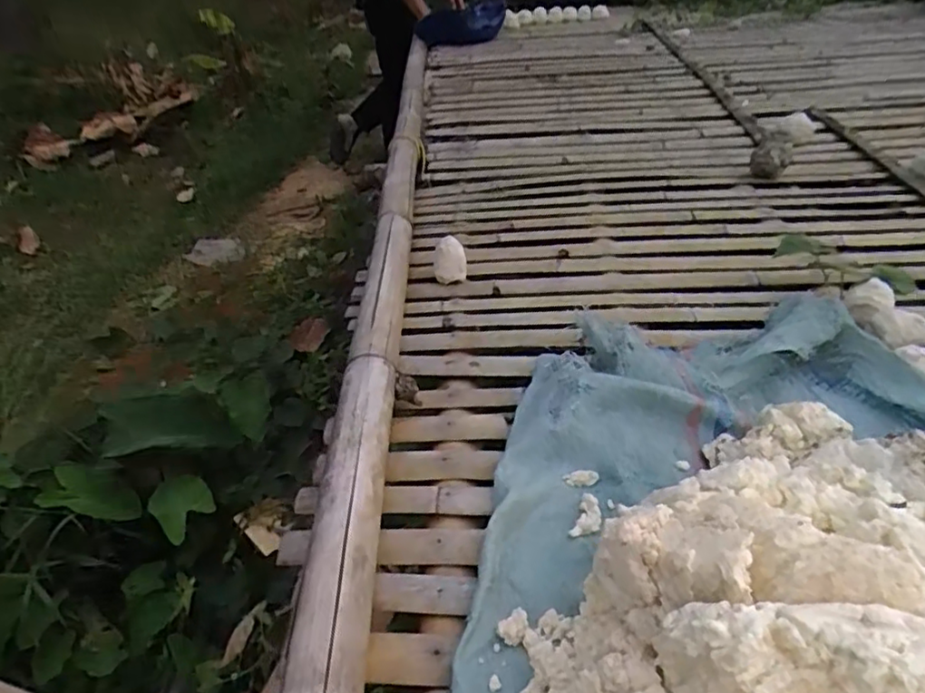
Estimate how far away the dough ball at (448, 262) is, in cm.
118.8
